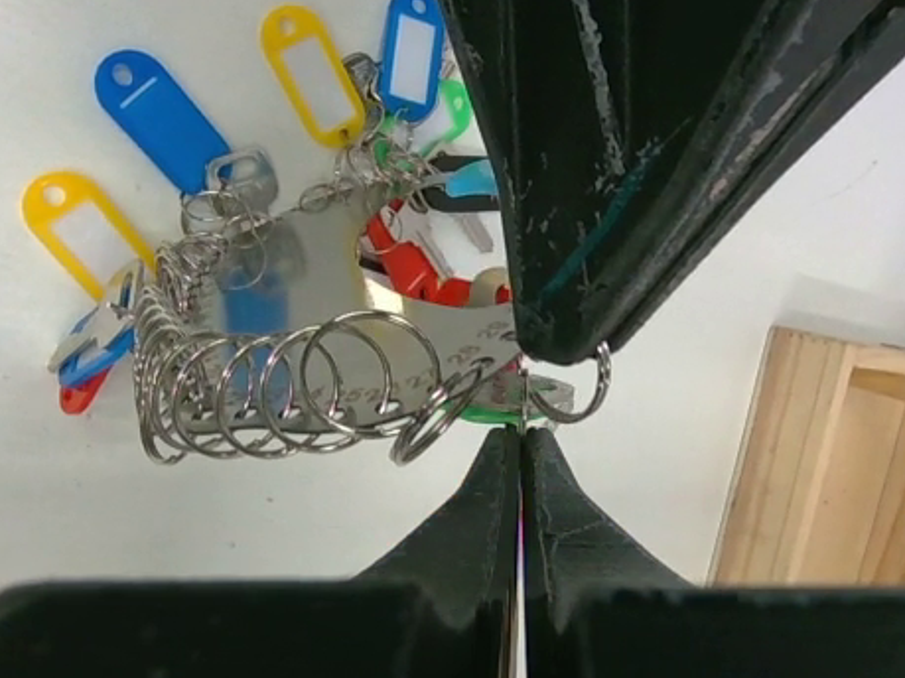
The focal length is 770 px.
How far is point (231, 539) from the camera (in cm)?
28.1
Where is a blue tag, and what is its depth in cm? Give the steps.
Location: (135, 87)
Edge pixels: (136, 141), (185, 95)
Size in pixels = sqrt((185 - 136)**2 + (141 - 95)**2) = 67 px
True size ~ 2.0 cm
Depth = focal length * true size / size in pixels = 770 * 2.0 / 67 = 23.0 cm
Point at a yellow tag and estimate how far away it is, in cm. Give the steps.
Location: (73, 219)
Edge pixels: (56, 257), (114, 207)
Size in pixels = sqrt((114 - 56)**2 + (257 - 207)**2) = 77 px
True size ~ 2.2 cm
Depth = focal length * true size / size in pixels = 770 * 2.2 / 77 = 22.0 cm
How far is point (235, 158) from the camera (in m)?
0.249
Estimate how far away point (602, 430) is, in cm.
39.8
